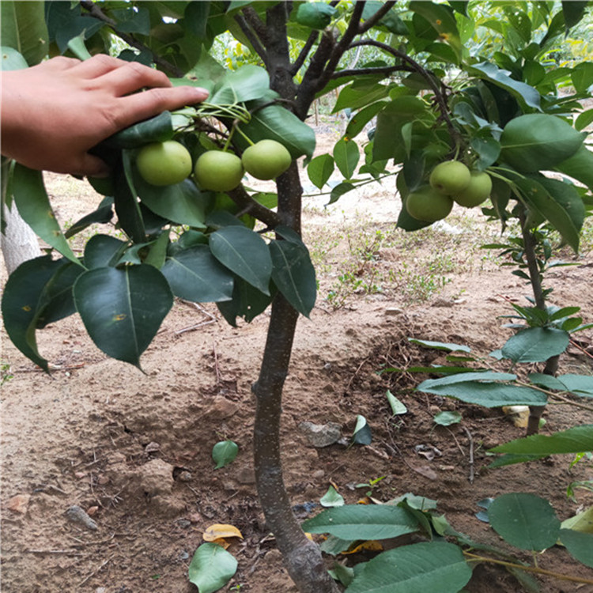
Q: Quick check: how far is the thin branch at (424, 76) from the green pear at (428, 204), in metres?
A: It's about 0.113 meters.
Q: Quick check: how far is the cluster of green pear at (212, 164) from the small stone at (321, 433), in metres?
A: It's about 0.604 meters.
Q: Quick check: how far is the surface at (580, 468) from the large green leaf at (488, 394), in metres?
A: It's about 0.403 meters.
Q: Quick check: how far is the surface at (269, 412) from the surface at (560, 137), in metres?
A: It's about 0.399 meters.
